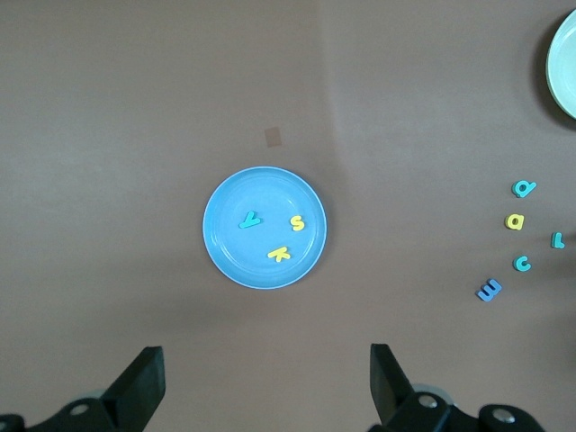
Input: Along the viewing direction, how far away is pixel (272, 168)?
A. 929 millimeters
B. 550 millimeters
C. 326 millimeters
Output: B
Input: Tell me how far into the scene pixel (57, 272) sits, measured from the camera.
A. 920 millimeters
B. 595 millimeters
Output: B
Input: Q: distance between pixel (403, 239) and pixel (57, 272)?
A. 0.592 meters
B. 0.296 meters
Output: A
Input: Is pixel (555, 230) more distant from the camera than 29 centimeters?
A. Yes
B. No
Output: A
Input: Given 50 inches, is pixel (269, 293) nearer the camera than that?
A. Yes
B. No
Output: A
